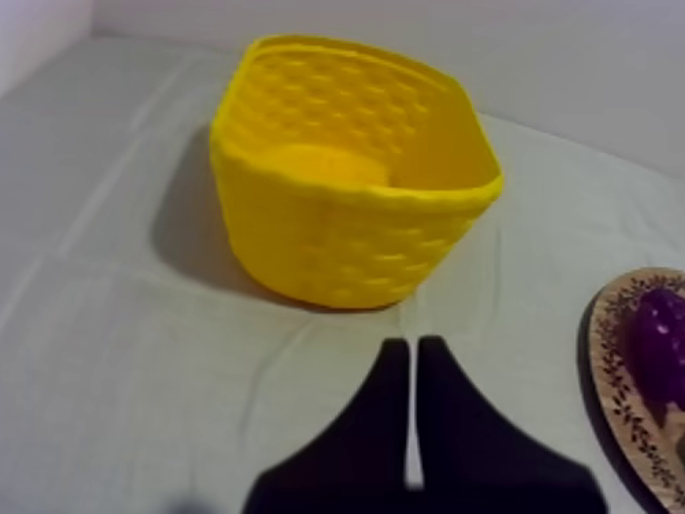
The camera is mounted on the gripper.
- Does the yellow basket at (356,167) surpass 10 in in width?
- No.
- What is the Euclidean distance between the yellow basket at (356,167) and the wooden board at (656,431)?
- Around 35.4 cm.
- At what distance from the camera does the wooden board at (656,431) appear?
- Roughly 34.8 cm from the viewpoint.
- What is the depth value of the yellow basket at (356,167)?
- The depth is 50.1 cm.
